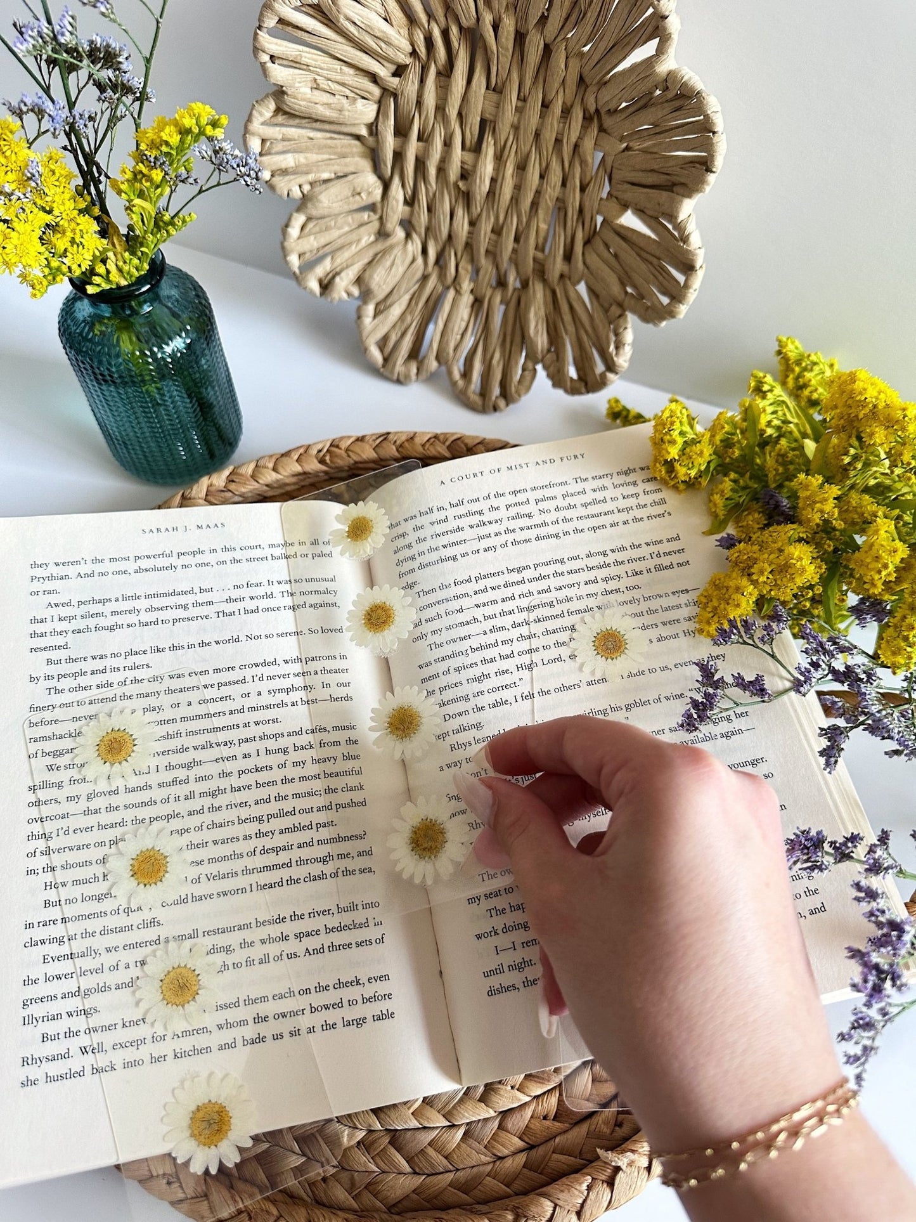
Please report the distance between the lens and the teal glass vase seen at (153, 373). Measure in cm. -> It's roughly 46.7 centimetres from the lens.
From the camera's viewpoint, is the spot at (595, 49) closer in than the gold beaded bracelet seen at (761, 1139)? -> No.
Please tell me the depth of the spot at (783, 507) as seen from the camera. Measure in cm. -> About 44.0 centimetres from the camera.
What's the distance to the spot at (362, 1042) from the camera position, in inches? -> I'd say 15.5 inches.
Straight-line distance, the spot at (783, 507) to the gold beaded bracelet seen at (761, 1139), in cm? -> Around 21.6 centimetres.
